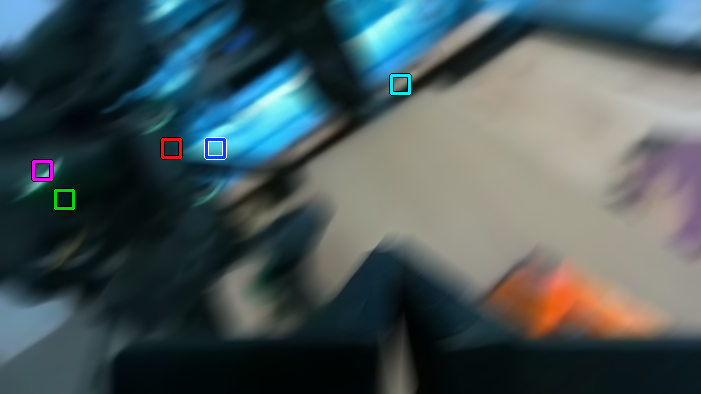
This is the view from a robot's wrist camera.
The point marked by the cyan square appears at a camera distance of 76.5 centimetres.
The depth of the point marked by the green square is 17.9 centimetres.
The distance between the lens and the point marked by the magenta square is 17.0 centimetres.
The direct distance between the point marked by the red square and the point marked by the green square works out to 7.1 centimetres.
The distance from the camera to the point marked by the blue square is 314.2 centimetres.
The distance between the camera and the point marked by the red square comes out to 23.6 centimetres.
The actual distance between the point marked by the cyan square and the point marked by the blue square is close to 274.6 centimetres.
